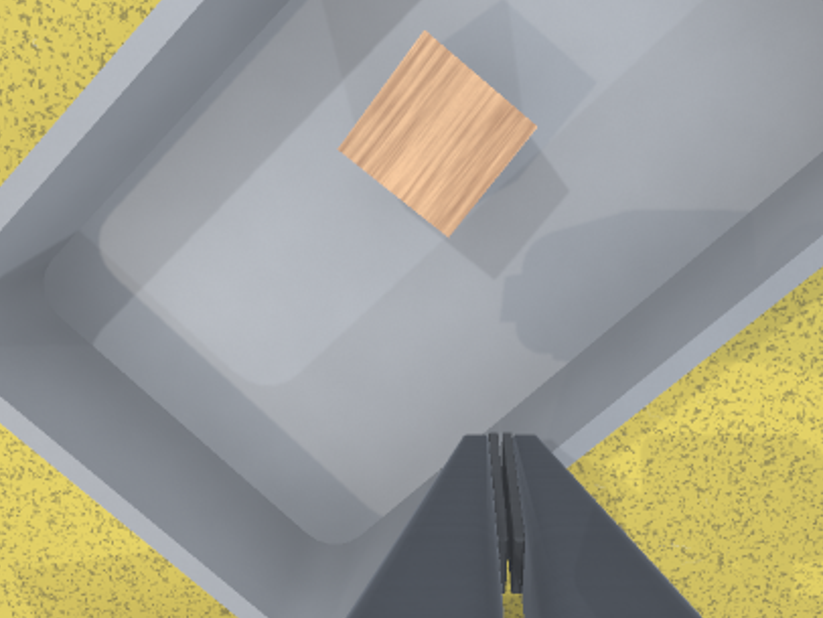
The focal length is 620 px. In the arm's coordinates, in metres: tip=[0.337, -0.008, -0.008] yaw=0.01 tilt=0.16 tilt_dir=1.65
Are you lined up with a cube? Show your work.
Cube: at (436, 134)
Going straight down, the gripper lands at: (491, 380)
Offset right in the picture: about -0.015 m
Offset up in the picture: about 0.073 m
Picture right, in the arm's axes = (cos(yaw), sin(yaw)) = (cos(0.01), sin(0.01)) = (1.000, 0.010)
Picture up, in the arm's axes = (-sin(yaw), cos(yaw)) = (-0.010, 1.000)
Move = offset right * picture right + offset up * picture up = -0.015 * (1.000, 0.010) + 0.073 * (-0.010, 1.000) = (-0.016, 0.073) m
Target = tip + move = (0.337, -0.008) + (-0.016, 0.073) = (0.321, 0.065) m
Distance to move = sqrt((-0.016)^2 + 0.073^2) = 0.075 m
Lined up (within 0.02 m)? 0.075 >= 0.02, so no
